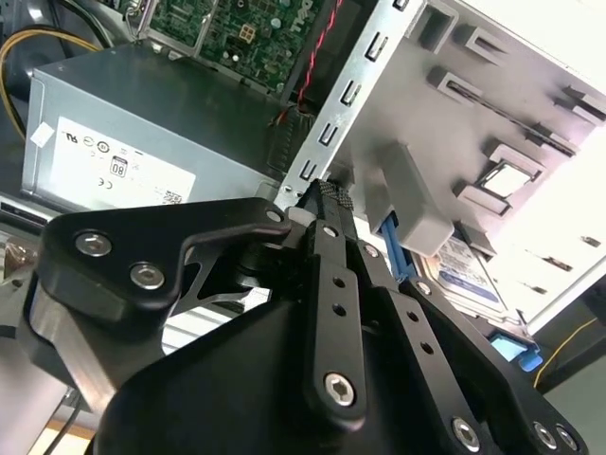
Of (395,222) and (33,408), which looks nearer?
(395,222)

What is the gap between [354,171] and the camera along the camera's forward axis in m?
0.375

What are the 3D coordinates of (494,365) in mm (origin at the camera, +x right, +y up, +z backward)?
(48, -34, -92)

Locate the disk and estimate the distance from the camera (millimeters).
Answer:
(472,267), 333 millimeters

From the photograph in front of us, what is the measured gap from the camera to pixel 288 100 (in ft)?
0.625

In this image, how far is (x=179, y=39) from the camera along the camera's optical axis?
0.300m

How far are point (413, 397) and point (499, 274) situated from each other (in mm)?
430

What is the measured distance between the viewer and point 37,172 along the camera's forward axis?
0.218 m

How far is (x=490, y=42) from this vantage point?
29.2 centimetres

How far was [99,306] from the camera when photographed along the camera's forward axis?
0.067 metres

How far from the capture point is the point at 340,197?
159 millimetres

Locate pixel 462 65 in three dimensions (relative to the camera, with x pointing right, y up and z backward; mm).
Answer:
(137, 136, -316)

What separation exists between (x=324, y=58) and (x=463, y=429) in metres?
0.160

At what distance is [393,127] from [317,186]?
0.215 metres

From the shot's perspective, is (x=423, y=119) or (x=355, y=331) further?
(x=423, y=119)

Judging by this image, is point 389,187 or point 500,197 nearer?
point 389,187

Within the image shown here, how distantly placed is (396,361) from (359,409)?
2.5cm

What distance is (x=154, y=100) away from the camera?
221 millimetres
